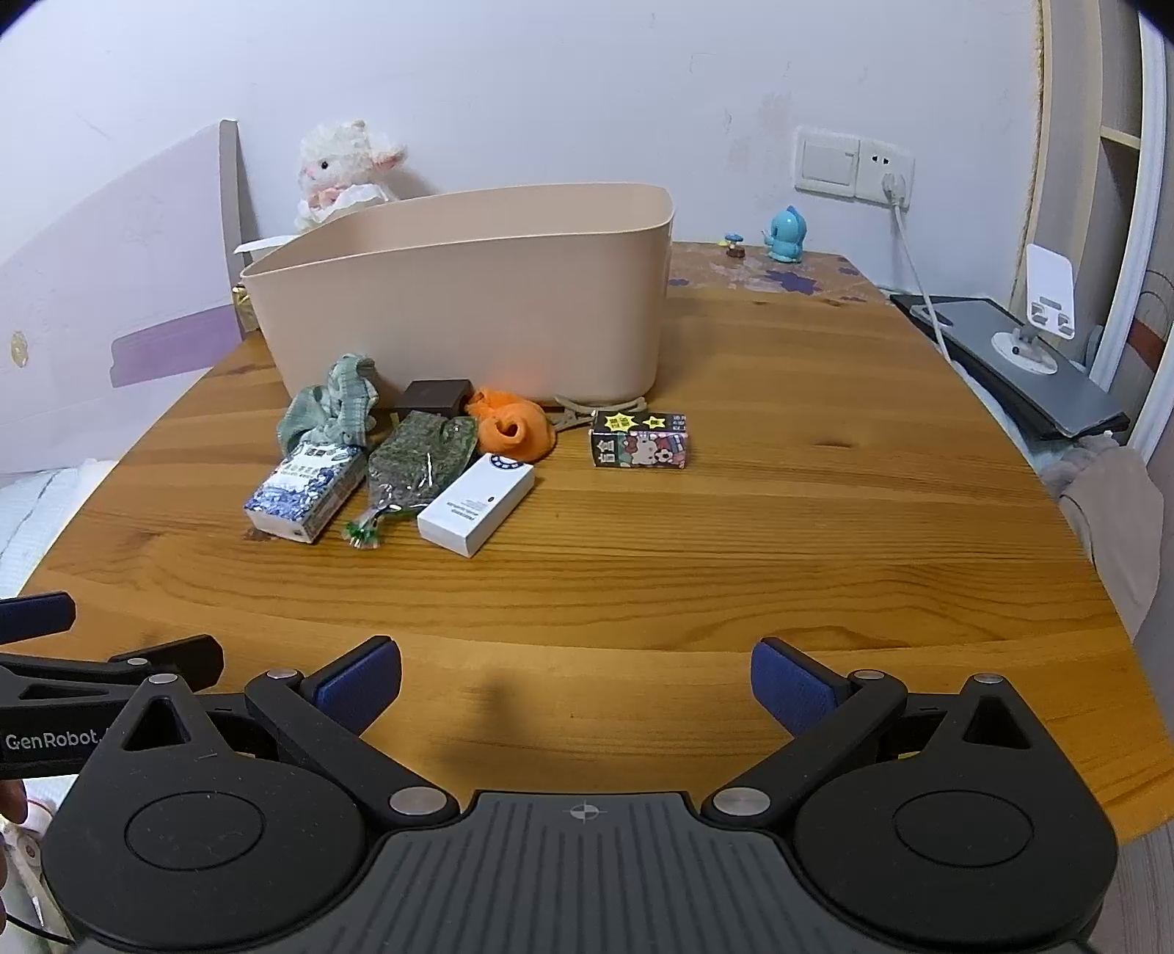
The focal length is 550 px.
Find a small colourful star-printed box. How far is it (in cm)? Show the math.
Location: (650, 439)
Opposite edges: (590, 438), (687, 439)
Span in the image = √((687 - 590)² + (439 - 438)²) = 97 px
Real span ≈ 5.2 cm
Depth = focal length · real span / span in the image = 550 · 5.2 / 97 = 29.5 cm
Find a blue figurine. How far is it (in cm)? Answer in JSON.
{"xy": [789, 227], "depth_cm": 56.5}
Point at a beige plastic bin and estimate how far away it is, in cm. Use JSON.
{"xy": [527, 289], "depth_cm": 28.1}
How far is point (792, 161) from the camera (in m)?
0.571
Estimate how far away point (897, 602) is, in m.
0.222
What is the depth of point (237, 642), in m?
0.221
